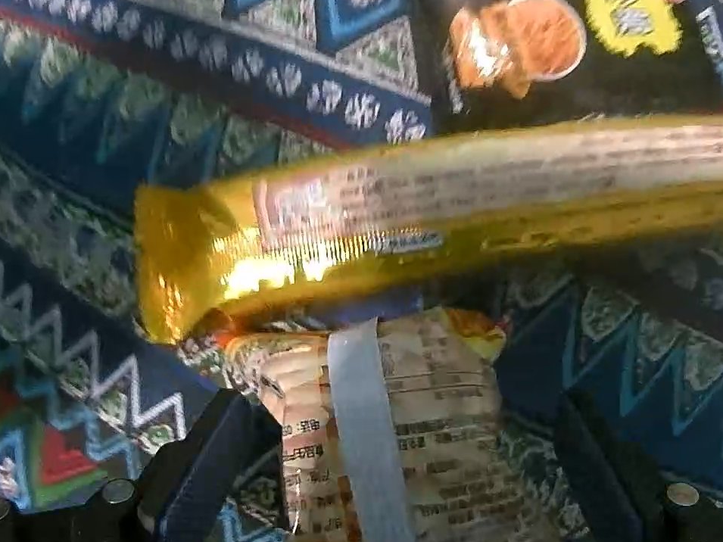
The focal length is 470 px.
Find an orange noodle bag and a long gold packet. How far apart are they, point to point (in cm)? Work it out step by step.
Orange noodle bag: pixel (416, 508), depth ≈ 7.5 cm
Long gold packet: pixel (469, 213), depth ≈ 9.9 cm
Gap across the image ≈ 5.6 cm
Depth gap = 9.9 - 7.5 = 2.4 cm
Distance = √(gap across the image² + depth gap²) = √(5.6² + 2.4²) = 6.1 cm
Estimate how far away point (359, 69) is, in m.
0.134
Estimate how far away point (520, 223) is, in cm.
10.0
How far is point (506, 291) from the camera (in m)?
0.130
